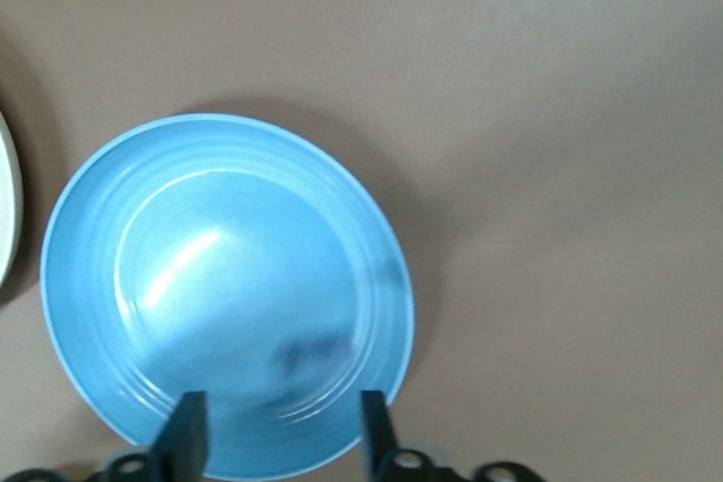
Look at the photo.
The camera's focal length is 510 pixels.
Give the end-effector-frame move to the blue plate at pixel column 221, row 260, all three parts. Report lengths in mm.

left 39, then up 28, then forward 117

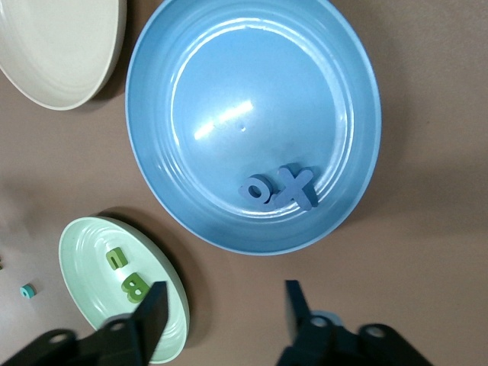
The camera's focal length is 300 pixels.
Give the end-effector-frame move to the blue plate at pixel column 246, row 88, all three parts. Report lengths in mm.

right 12, then up 123, then forward 66

